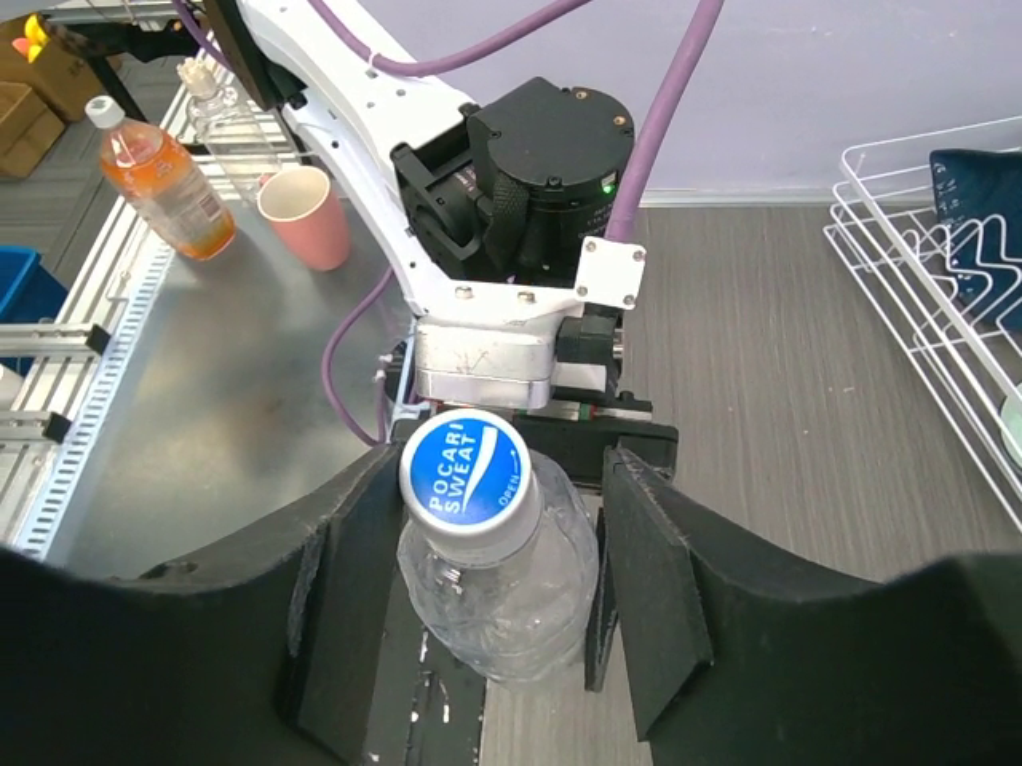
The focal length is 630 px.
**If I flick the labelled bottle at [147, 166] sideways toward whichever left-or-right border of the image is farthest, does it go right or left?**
right

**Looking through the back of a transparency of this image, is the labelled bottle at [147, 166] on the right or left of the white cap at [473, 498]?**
right

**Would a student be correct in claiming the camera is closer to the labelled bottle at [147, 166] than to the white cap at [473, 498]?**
no

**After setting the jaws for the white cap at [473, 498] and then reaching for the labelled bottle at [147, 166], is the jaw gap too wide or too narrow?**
too narrow

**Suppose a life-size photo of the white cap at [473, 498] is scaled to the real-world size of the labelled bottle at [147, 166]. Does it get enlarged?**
yes

